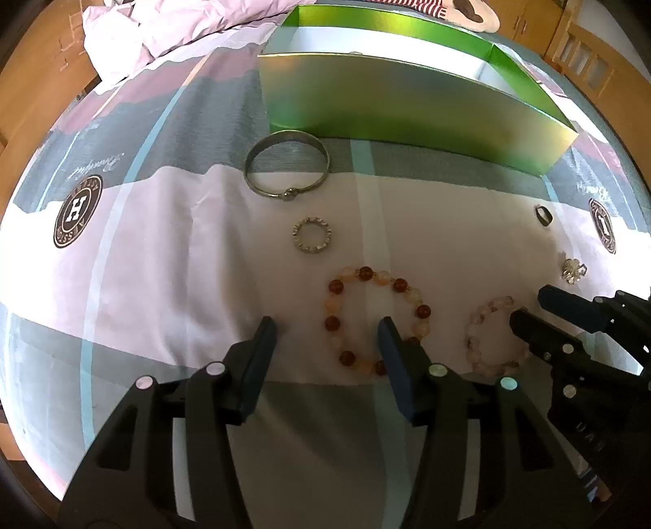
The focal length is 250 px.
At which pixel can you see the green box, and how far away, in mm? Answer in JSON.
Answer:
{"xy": [407, 109], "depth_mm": 147}

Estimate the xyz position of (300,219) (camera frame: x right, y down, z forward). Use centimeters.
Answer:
(-1.6, -2.4, 14.9)

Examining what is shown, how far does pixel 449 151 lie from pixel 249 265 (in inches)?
7.10

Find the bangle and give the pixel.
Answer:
(287, 164)

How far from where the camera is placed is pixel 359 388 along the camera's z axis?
0.11 metres

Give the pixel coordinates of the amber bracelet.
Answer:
(376, 320)

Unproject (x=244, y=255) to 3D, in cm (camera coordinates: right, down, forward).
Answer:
(-4.6, -0.2, 13.7)

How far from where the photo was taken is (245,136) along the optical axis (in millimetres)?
175

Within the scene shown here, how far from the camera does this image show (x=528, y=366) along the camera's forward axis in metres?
0.12

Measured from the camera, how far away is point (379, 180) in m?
0.16

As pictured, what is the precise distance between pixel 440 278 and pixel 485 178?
11.0 centimetres

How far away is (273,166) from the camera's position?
16.5 centimetres

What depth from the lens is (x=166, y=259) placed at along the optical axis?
13.2 cm

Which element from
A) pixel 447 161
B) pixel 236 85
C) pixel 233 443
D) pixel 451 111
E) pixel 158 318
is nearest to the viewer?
pixel 233 443

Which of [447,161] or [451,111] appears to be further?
[447,161]

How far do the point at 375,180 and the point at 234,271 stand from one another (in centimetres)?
10.9

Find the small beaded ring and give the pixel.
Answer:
(312, 240)

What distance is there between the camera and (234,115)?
0.19 meters

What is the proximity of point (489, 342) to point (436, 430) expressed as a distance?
101 mm

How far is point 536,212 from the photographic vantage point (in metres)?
0.16

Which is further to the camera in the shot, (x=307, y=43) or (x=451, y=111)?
(x=307, y=43)
